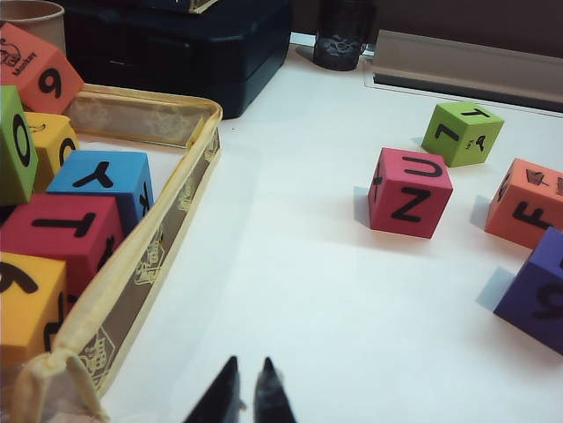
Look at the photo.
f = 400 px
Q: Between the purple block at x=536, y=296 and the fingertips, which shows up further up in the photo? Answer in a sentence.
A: The purple block at x=536, y=296 is further up in the photo.
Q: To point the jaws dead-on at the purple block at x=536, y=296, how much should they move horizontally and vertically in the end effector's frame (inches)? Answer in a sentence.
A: It's 6.3in right and 3.4in down.
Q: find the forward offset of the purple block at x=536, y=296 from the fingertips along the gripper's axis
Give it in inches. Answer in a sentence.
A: That'd be 5.1in.
